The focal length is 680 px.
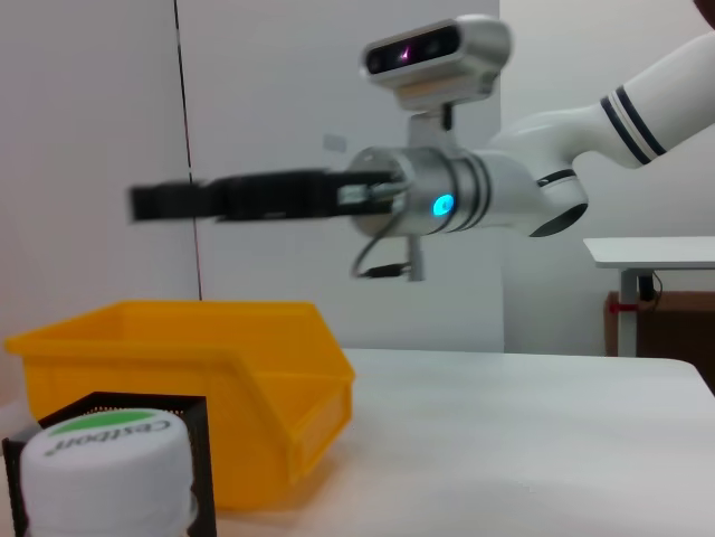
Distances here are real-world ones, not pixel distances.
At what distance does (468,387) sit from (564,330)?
196.0cm

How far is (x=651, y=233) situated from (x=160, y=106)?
2.033 m

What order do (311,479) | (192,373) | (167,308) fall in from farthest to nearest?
1. (167,308)
2. (311,479)
3. (192,373)

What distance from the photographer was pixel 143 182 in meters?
0.808

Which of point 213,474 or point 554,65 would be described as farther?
point 554,65

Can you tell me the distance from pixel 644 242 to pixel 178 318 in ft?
6.353

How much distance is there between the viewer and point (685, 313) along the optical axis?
1955mm

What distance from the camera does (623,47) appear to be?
2330 millimetres

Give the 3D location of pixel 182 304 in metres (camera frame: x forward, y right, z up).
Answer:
(0.587, -0.144, -0.029)

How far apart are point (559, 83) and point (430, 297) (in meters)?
1.799

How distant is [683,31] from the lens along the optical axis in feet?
7.493

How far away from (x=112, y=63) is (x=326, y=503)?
539 millimetres

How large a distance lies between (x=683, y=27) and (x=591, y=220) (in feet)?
2.284

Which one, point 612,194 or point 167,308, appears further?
point 612,194

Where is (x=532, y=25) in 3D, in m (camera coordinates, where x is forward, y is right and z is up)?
(2.387, 0.634, 0.857)

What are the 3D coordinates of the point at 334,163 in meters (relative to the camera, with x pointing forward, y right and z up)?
(0.863, -0.019, 0.137)

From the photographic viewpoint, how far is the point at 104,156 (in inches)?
29.05

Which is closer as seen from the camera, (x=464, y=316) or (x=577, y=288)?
(x=464, y=316)

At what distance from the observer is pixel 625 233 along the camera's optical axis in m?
2.431

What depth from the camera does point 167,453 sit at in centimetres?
13.8

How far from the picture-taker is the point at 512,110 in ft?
8.042

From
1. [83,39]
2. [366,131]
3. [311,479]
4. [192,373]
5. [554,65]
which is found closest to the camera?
[192,373]

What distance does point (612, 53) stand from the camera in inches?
92.12
